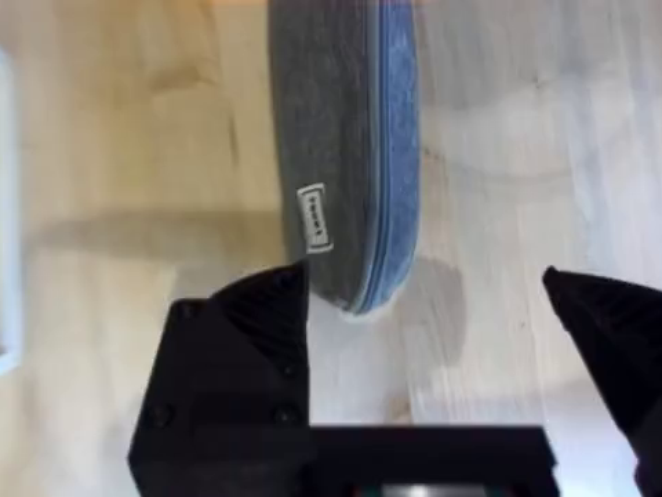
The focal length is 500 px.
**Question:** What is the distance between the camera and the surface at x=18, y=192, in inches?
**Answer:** 11.0

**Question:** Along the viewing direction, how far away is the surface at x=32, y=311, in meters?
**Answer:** 0.281

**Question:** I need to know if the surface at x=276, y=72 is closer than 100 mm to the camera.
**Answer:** No

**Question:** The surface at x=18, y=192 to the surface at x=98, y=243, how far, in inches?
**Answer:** 2.0

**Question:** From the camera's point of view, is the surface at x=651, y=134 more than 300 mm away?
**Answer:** Yes

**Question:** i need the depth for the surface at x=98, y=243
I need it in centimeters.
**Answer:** 28.9

